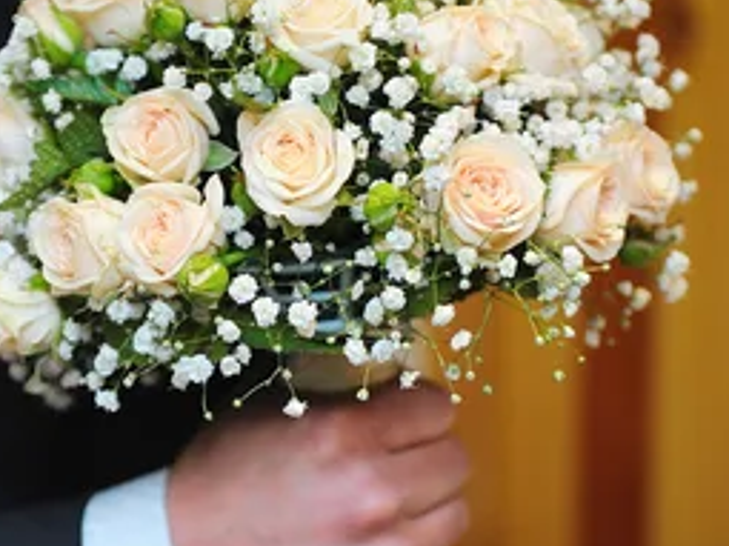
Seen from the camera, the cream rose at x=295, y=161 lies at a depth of 79.9 centimeters.
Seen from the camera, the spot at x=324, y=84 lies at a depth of 81.4 centimeters.
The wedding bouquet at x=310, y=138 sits 80.3 centimeters from the camera.
